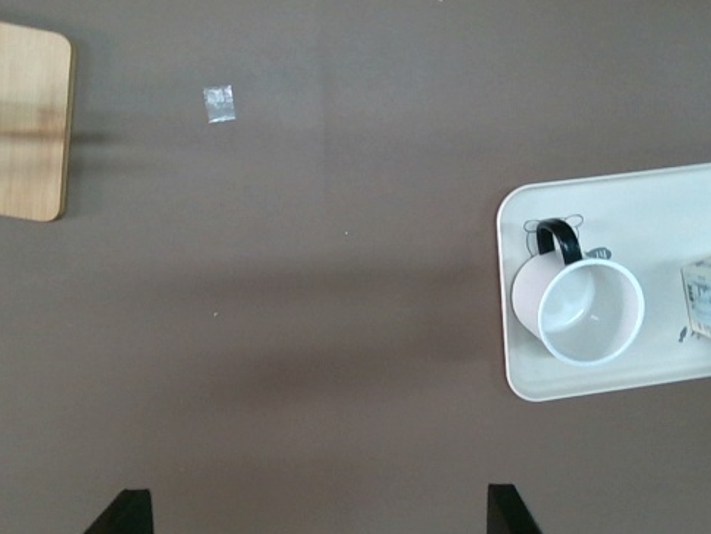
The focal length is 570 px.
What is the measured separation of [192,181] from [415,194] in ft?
0.672

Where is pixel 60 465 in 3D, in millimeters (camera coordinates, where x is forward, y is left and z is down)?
(554, 292, 197)

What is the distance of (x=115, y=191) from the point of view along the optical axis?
0.514 metres

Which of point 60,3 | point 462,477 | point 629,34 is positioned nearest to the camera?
point 60,3

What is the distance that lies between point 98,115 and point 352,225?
244 millimetres

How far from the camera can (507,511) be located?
0.130 metres

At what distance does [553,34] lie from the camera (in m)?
0.520

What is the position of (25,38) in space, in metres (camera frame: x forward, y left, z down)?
(0.476, 0.274, -0.189)

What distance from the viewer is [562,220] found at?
510mm

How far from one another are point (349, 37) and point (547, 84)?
0.614 ft

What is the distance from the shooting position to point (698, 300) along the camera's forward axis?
21.78 inches

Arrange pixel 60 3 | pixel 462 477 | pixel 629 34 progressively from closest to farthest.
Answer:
pixel 60 3 → pixel 629 34 → pixel 462 477

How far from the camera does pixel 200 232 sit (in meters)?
0.526

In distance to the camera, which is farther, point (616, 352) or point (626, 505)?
point (626, 505)

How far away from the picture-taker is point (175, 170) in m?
0.515

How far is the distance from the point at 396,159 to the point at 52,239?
32.3cm

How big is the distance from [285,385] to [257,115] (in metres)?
0.257

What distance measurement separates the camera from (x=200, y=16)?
495 mm

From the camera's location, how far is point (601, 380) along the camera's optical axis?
1.909ft

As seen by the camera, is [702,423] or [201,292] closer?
[201,292]

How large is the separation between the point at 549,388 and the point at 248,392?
0.305 m

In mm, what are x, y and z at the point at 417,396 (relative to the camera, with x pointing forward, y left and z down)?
(571, -62, 131)

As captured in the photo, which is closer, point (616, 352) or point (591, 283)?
point (616, 352)
